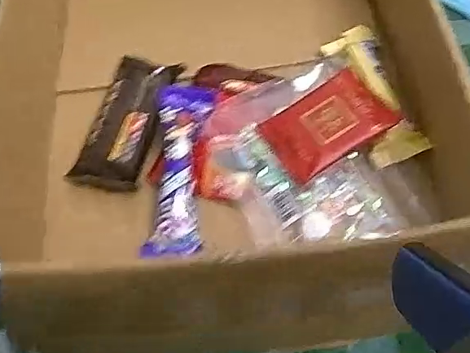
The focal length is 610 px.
Q: In a swap of the dark chocolate bar located at x=119, y=122 and the red packet located at x=331, y=122, is the red packet located at x=331, y=122's trip across the image toward the left or right?
A: left
Q: If this photo were printed on thin paper and viewed through the back against a light, would the dark chocolate bar located at x=119, y=122 appear to the left or right of the red packet located at x=331, y=122?
A: right
